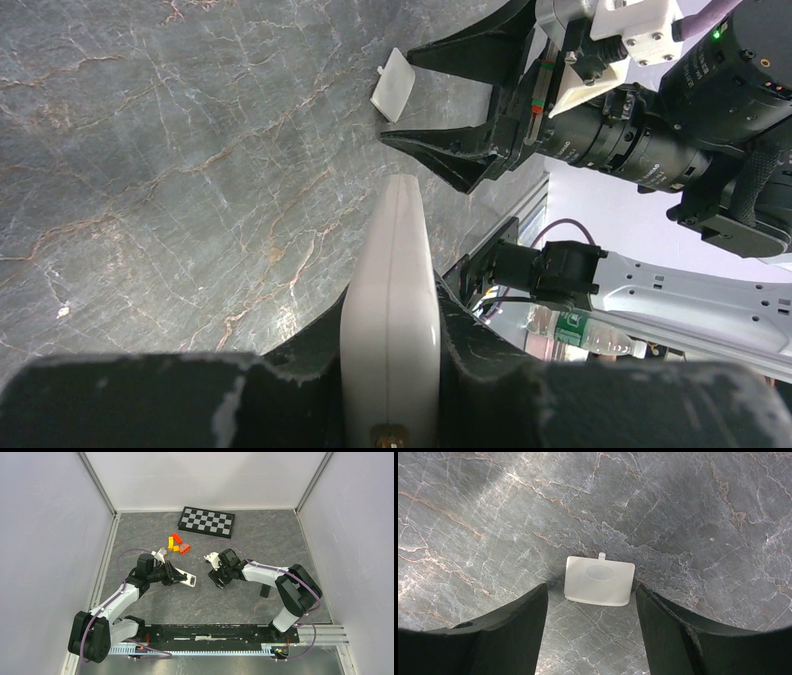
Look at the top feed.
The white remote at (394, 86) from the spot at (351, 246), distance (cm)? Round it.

around 13 centimeters

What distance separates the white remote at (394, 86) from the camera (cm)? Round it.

around 32 centimeters

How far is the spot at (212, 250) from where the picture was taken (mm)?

around 211 millimeters

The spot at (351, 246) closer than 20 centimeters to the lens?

no

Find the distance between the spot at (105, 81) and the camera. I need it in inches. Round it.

around 6 inches

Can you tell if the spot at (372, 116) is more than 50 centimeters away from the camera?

no

